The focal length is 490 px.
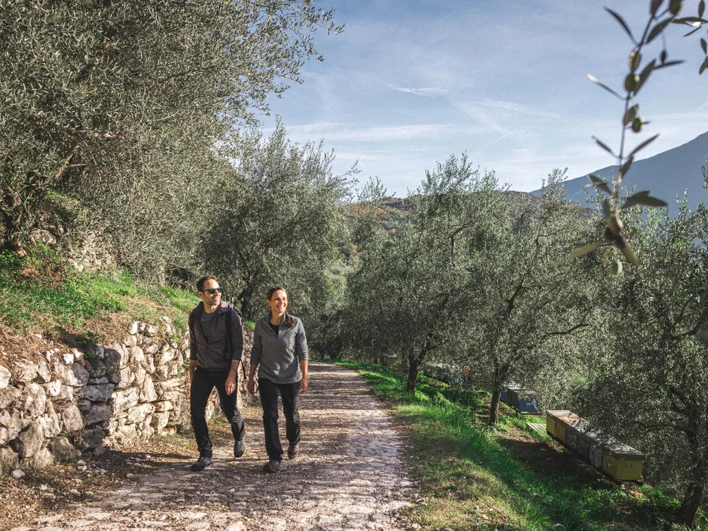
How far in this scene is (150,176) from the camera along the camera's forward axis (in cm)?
801

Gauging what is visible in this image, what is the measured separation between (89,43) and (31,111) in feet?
5.37

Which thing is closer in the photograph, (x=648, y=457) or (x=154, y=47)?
(x=154, y=47)

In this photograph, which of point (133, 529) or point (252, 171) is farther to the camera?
point (252, 171)

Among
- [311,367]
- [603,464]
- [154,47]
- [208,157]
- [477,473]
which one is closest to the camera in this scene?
[477,473]

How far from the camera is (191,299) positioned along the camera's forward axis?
12590mm

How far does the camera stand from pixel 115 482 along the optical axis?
19.2 feet

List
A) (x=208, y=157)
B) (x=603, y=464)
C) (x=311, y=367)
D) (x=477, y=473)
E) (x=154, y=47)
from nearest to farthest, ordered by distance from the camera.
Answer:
(x=477, y=473) → (x=154, y=47) → (x=208, y=157) → (x=603, y=464) → (x=311, y=367)

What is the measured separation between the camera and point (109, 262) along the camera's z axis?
847cm

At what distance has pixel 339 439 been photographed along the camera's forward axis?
928 centimetres

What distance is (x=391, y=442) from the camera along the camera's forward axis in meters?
9.19

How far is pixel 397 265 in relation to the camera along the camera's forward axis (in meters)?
19.8

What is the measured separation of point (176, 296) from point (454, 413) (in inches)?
307

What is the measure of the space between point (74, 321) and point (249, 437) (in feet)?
12.4

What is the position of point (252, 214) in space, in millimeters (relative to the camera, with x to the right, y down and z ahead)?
(-3615, -1808, 17840)

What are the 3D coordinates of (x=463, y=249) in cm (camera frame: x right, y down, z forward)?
(447, -66, 1973)

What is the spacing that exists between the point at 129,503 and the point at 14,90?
16.1ft

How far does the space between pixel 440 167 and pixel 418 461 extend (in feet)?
47.3

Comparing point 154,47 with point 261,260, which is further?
point 261,260

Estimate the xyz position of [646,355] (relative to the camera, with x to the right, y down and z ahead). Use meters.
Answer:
(7.00, 2.16, 11.36)

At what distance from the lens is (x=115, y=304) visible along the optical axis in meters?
7.79

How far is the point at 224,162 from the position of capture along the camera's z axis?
44.3 feet

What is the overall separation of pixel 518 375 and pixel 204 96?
13.6 metres
